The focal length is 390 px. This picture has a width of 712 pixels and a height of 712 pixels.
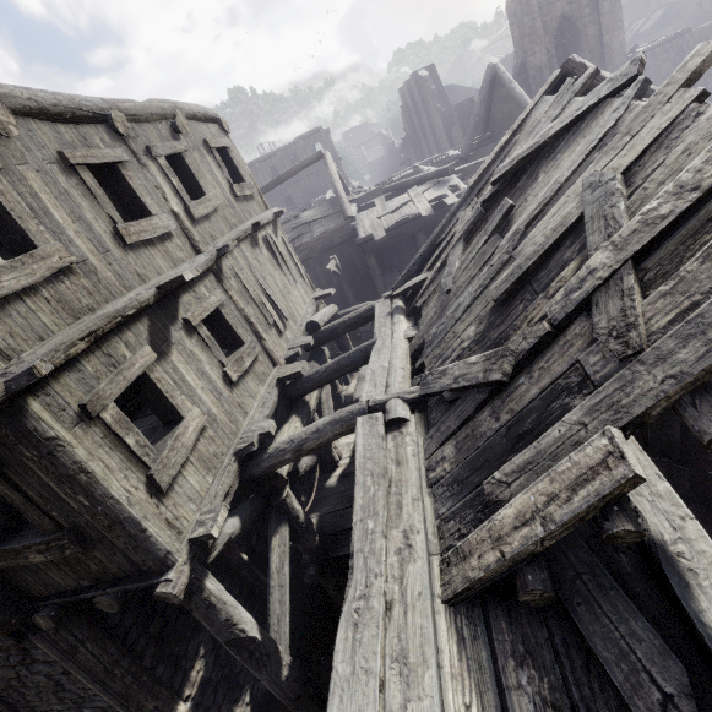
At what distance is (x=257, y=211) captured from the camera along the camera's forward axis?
425 inches

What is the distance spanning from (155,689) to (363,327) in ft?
47.1

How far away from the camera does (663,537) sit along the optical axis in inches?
114

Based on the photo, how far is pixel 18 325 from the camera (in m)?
4.14

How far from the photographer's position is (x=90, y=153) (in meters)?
5.78

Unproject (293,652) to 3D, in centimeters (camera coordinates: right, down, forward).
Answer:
(-136, 650, 873)

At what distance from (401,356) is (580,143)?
386cm

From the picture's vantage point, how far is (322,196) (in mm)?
30179

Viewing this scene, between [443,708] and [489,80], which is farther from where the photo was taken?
[489,80]

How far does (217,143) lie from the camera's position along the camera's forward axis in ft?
31.3

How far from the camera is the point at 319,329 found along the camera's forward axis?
1025cm

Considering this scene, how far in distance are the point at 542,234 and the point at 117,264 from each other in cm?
570

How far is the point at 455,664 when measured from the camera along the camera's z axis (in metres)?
2.84

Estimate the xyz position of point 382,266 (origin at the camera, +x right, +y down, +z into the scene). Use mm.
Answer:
(1330, -4390, 19085)

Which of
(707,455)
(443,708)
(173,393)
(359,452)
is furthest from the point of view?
(707,455)

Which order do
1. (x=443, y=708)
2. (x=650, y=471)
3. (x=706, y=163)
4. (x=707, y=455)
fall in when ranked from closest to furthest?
(x=443, y=708), (x=706, y=163), (x=650, y=471), (x=707, y=455)

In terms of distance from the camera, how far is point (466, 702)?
2.64 metres

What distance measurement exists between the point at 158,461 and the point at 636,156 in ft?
20.4

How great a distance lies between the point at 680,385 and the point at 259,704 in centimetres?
964

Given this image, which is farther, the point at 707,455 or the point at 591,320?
the point at 707,455

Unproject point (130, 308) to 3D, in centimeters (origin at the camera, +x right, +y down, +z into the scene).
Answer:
(-308, -66, 538)

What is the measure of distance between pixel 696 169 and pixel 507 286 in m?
1.93

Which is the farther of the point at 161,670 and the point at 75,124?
the point at 161,670
